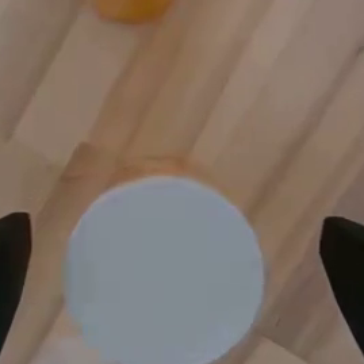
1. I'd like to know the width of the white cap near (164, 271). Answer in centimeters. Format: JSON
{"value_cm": 4.5}
